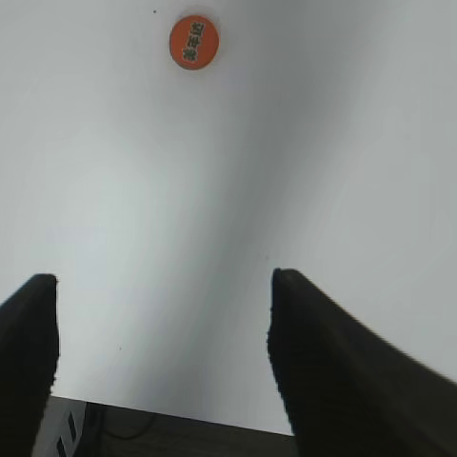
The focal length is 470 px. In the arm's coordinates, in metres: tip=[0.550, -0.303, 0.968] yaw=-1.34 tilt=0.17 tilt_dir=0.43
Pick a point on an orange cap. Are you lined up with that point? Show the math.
Orange cap: pixel (193, 38)
Going straight down, the gripper lands at: (169, 177)
Offset right in the image ≈ 0.014 m
Offset up in the image ≈ 0.081 m
Image right, in the arm's axes = (cos(yaw), sin(yaw)) = (cos(-1.34), sin(-1.34)) = (0.229, -0.973)
Image up, in the arm's axes = (-sin(yaw), cos(yaw)) = (0.973, 0.229)
Move = offset right × image right + offset up × image up = 0.014 × (0.229, -0.973) + 0.081 × (0.973, 0.229) = (0.082, 0.005) m
Goal = tip + move = (0.550, -0.303) + (0.082, 0.005) = (0.632, -0.298) m
Length of the move = √(0.082² + 0.005²) = 0.082 m
Lined up (within 0.02 m)? 0.082 ≥ 0.02, so no
